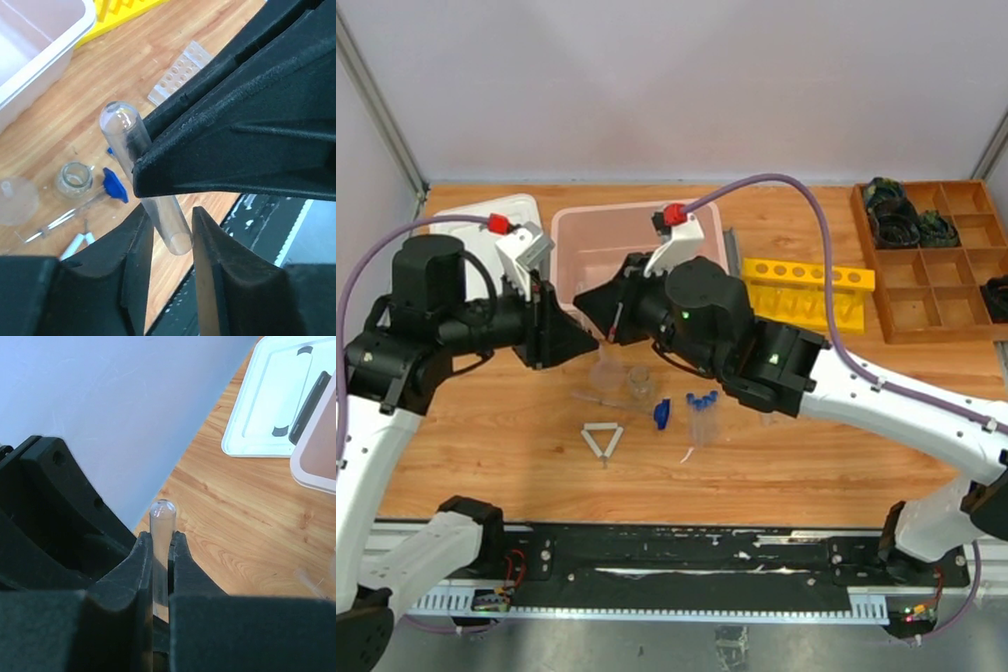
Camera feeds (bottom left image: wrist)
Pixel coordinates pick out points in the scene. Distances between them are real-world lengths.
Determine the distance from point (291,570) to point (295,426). Around 206 millimeters.
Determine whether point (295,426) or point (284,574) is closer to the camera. Point (295,426), it seems.
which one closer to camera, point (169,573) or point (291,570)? I'd say point (169,573).
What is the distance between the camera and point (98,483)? Close to 656 millimeters.
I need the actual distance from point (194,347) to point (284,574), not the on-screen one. approx 506 millimeters
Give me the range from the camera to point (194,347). Its depth is about 658 millimeters.
